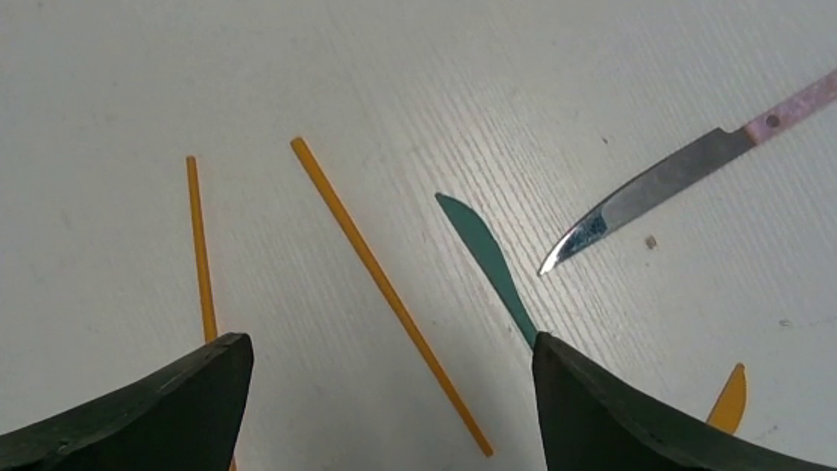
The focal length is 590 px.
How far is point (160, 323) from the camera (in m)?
0.312
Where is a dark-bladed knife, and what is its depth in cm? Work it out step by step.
Position in the image: (641, 200)
Endpoints: (706, 133), (724, 164)
Apparent size = √((724 − 706)² + (164 − 133)²) = 36 px
Real size ≈ 1.8 cm
Distance from the camera = focal length × real size / apparent size = 590 × 1.8 / 36 = 29.5 cm
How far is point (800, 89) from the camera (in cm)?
28.5
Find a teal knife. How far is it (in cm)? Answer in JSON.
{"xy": [483, 257], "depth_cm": 29.6}
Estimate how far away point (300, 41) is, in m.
0.314
